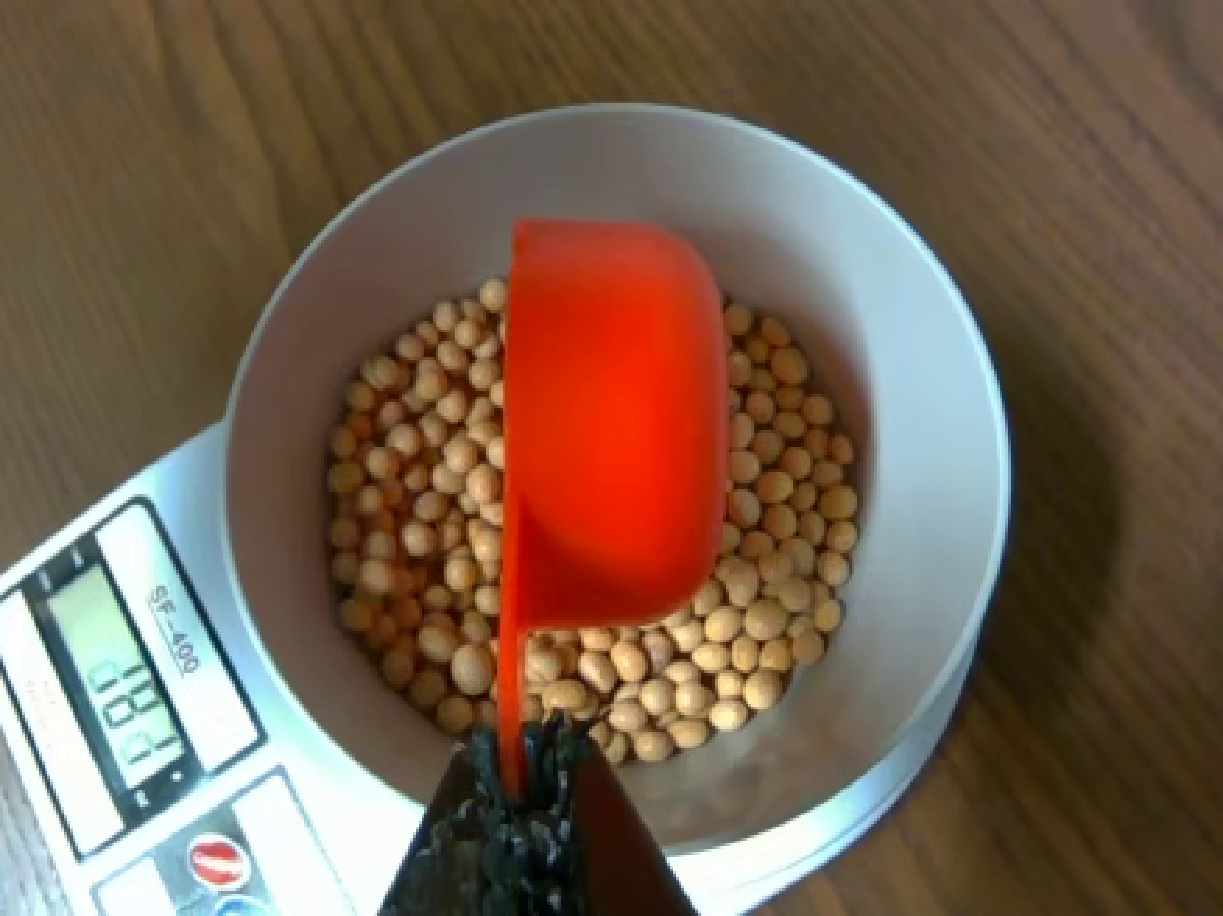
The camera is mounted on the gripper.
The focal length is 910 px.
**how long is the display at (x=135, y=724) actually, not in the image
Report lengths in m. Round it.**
approx. 0.05 meters

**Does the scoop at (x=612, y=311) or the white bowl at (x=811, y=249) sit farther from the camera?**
the white bowl

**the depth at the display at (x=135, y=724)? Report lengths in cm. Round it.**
approx. 21 centimeters

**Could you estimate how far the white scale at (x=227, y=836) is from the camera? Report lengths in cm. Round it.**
approx. 20 centimeters

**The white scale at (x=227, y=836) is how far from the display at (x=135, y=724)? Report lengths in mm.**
approx. 34 millimeters

